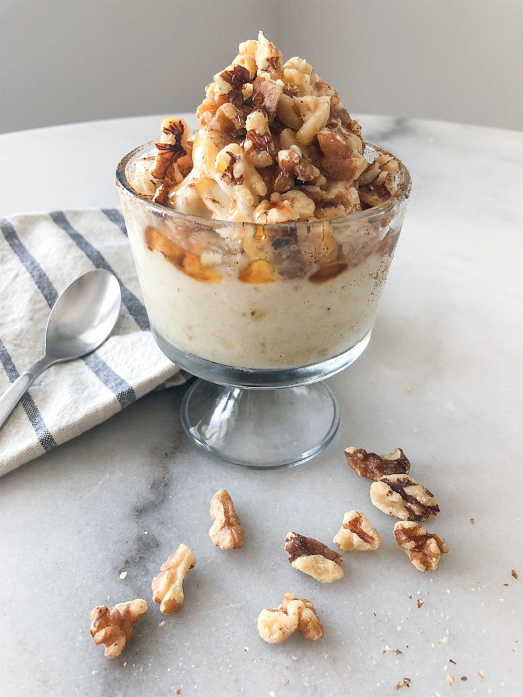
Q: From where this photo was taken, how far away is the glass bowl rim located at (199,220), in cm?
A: 30.0 centimeters
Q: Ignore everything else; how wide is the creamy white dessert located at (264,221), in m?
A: 0.088 meters
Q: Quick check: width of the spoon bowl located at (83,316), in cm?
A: 2.7 centimeters
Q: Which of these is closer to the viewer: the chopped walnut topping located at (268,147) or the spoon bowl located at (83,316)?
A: the chopped walnut topping
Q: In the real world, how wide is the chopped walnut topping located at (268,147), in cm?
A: 7.7 centimeters
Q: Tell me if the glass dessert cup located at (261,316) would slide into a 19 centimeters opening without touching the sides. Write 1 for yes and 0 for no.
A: 1
